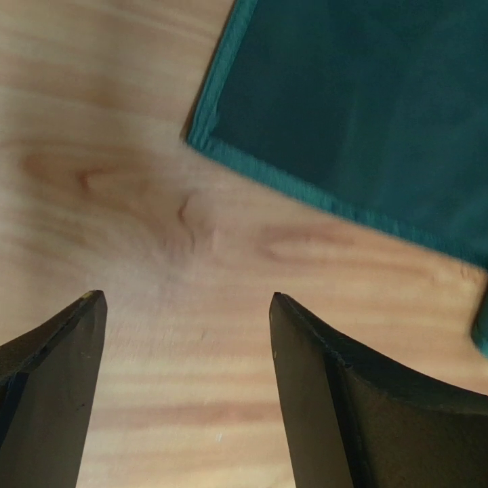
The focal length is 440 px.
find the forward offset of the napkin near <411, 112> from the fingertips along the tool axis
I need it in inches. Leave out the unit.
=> 3.7
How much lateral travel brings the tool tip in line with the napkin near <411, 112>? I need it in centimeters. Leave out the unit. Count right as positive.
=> 10.0
